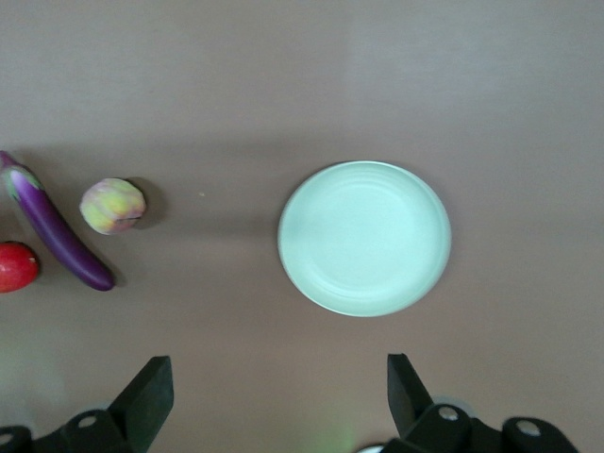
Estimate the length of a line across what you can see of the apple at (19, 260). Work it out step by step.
Actual size ≈ 7.0 cm
Edge pixels: (19, 243), (19, 288)
Size in pixels = 288 − 243 = 45 px
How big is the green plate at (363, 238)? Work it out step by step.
Actual size ≈ 23.0 cm
Edge pixels: (277, 239), (450, 239)
Size in pixels = 450 − 277 = 173 px
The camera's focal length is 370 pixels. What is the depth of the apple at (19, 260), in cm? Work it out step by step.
Distance = focal length × actual size ÷ size in pixels = 370 × 7.0 ÷ 45 = 57.6 cm
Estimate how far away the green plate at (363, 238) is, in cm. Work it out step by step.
Distance = focal length × actual size ÷ size in pixels = 370 × 23.0 ÷ 173 = 49.2 cm
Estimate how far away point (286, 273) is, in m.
0.550
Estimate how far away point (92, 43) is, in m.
0.474
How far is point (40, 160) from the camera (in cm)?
53.9
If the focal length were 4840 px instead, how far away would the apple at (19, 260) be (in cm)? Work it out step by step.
Distance = focal length × actual size ÷ size in pixels = 4840 × 7.0 ÷ 45 = 752.9 cm
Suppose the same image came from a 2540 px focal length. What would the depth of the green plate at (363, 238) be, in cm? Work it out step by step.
Distance = focal length × actual size ÷ size in pixels = 2540 × 23.0 ÷ 173 = 337.7 cm
